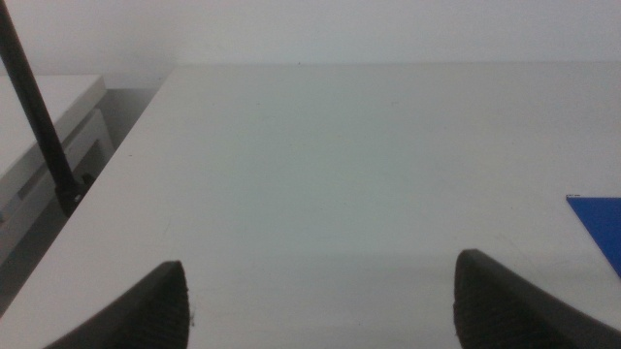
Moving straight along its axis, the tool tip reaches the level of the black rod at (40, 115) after 12 in.
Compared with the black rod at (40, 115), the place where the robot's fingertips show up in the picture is lower.
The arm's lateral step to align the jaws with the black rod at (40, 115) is 10 in left.
